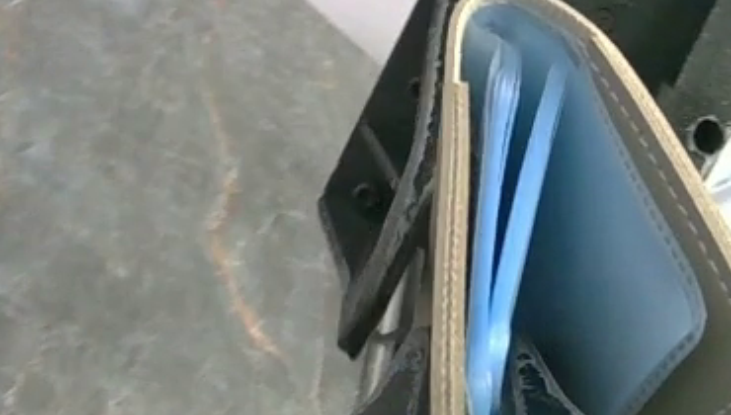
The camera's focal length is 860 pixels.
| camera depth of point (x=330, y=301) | 0.516 metres. |
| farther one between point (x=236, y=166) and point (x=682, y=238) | Point (x=236, y=166). |
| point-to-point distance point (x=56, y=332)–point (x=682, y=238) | 0.320 metres. |
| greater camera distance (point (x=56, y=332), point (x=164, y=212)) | Point (x=164, y=212). |
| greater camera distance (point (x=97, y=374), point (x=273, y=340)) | Point (x=273, y=340). |
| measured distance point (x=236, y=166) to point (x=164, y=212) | 0.073 metres. |
